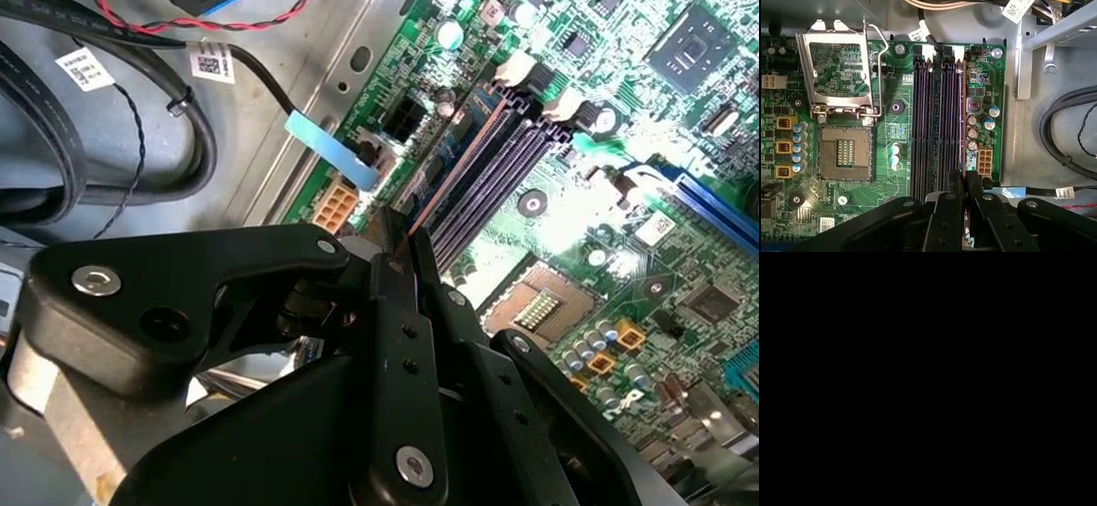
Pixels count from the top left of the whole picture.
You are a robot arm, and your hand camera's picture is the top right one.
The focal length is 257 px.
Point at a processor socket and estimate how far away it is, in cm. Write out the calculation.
Location: (845, 151)
Edge pixels: (817, 152), (871, 154)
Apparent size = √((871 - 817)² + (154 - 152)²) = 54 px
Real size ≈ 4.1 cm
Distance from the camera = focal length · real size / apparent size = 257 · 4.1 / 54 = 19.5 cm
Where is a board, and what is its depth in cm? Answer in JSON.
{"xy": [900, 103], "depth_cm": 19.3}
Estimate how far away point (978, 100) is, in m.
0.188
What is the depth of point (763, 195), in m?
0.188
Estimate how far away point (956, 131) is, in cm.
18.8
